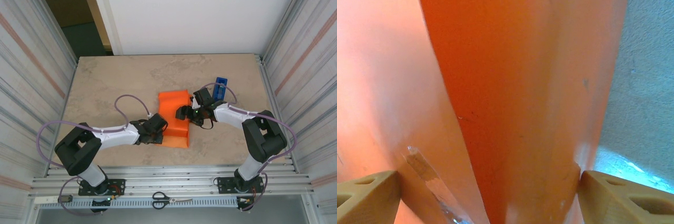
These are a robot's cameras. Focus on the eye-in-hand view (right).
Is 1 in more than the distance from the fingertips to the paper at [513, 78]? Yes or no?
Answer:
No.
